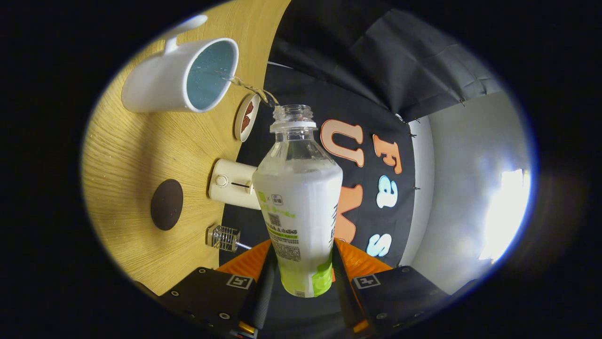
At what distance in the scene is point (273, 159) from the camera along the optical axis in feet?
0.288

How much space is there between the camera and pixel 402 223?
944mm

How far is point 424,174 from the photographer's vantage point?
1378 mm

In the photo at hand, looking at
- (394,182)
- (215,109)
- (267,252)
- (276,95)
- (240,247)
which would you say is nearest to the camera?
(267,252)

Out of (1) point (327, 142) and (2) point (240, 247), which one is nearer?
(2) point (240, 247)

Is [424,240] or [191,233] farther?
[424,240]

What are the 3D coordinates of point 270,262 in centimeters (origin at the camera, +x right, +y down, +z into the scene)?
(-2.7, 7.7, 10.0)

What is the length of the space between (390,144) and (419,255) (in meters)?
1.834

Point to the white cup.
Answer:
[181, 77]

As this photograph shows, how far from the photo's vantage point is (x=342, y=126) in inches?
34.02

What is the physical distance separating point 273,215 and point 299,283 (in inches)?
3.48

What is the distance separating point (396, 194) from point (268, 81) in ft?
3.991

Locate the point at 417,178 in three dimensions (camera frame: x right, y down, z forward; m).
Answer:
(1.131, 0.038, 1.258)

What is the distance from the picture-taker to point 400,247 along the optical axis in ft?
2.999

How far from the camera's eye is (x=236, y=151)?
528mm

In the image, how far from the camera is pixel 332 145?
2.608 ft

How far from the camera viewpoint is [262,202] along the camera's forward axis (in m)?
0.090

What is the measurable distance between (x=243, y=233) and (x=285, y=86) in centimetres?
93.8
